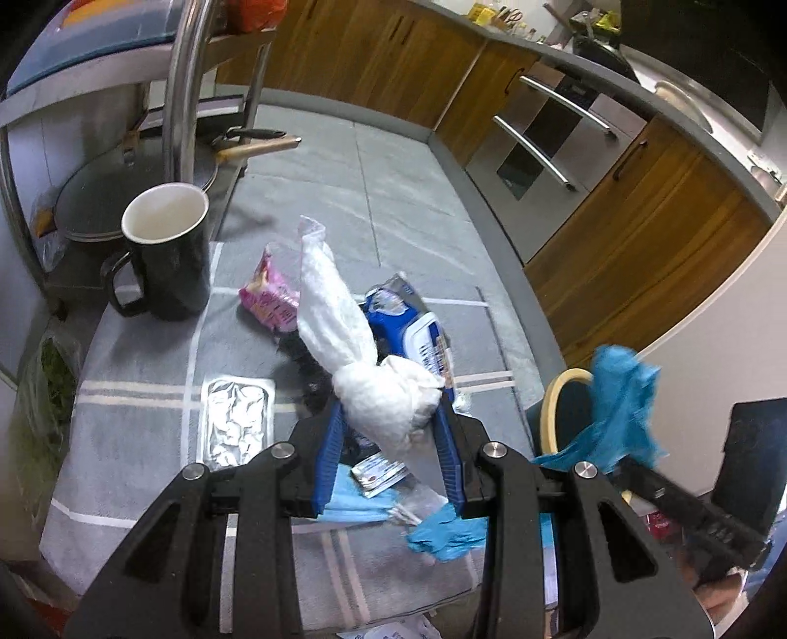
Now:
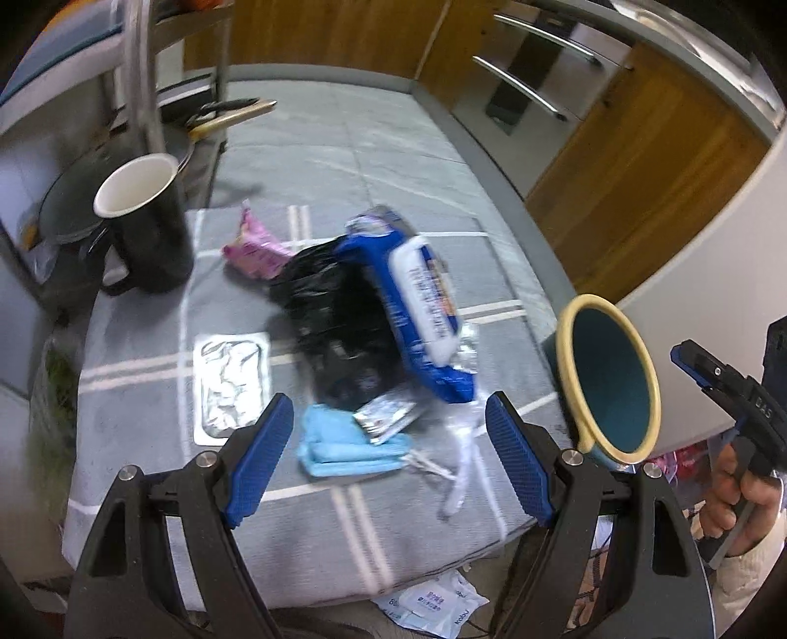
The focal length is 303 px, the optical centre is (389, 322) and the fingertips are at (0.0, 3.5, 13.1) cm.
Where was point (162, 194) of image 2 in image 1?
[191, 231]
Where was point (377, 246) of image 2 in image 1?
[394, 324]
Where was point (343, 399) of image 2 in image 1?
[342, 454]
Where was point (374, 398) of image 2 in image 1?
[370, 455]
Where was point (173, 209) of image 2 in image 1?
[197, 240]
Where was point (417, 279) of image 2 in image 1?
[424, 356]
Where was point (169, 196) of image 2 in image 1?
[196, 230]
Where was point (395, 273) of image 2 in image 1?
[407, 348]
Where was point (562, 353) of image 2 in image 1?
[545, 424]
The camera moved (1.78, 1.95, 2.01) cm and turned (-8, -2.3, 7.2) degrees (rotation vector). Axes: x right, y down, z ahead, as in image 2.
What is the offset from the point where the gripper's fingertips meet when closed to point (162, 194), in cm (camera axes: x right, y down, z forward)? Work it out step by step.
Same point in image 1: (191, 231)
Lens distortion: too large to triangulate
Estimated depth ≈ 16.5 cm
Right of the camera ≈ -17.1 cm
Down from the camera ≈ -9.6 cm
Offset = (right, down, depth) − fingertips = (-17.1, -9.6, 16.5) − (0.0, 3.5, 13.1) = (-17.1, -13.1, 3.4) cm
If I closed now, would that point be between the fingertips? no
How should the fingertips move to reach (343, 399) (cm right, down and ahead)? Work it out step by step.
Same point in image 1: (342, 454)
Lens distortion: small
With the camera's turn undone = (342, 454) rotated by (8, 2.3, -7.2) degrees = (370, 410)
Shift in x = 370 − 343 = 27 px
Pixels from centre = 370 − 389 = -19 px
Depth = (focal length × move right − pixels from centre × move ahead) / shift = (303 × 1.78 − (-19) × 2.01) / 27 = (539.34 − (-38.19)) / 27 = 577.53 / 27 = 21.4 cm
Right of the camera ≈ -3.4 cm
Down from the camera ≈ 5.6 cm
Offset = (right, down, depth) − fingertips = (-3.4, 5.6, 21.4) − (0.0, 3.5, 13.1) = (-3.4, 2.1, 8.3) cm
If I closed now, would that point be between the fingertips? no
